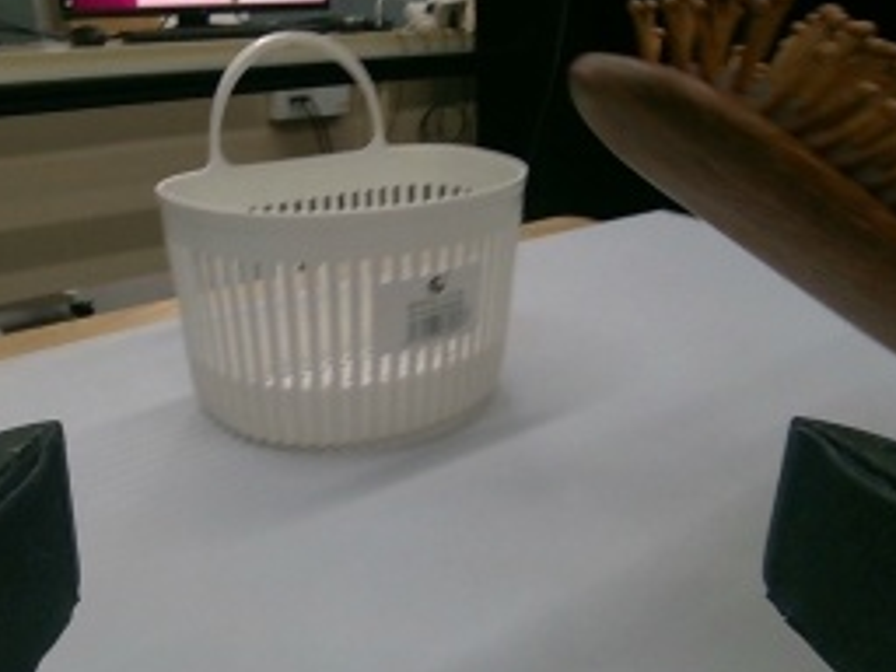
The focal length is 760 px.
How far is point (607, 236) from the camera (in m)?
0.600
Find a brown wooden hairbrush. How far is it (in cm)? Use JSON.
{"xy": [813, 138], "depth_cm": 14.2}
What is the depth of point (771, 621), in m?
0.222
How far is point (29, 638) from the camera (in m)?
0.082
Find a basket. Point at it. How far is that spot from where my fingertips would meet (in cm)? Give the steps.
Where the fingertips would meet: at (402, 456), depth ≈ 11.4 cm
Basket: at (344, 253), depth ≈ 27.1 cm
Forward = object depth - fingertip depth = 27.1 - 11.4 = 15.7 cm
Right of the fingertips ≈ -0.7 cm
Down from the fingertips ≈ -6.2 cm
Total distance = √(forward² + right² + down²) = √(15.7² + (-0.7)² + (-6.2)²) = 16.9 cm
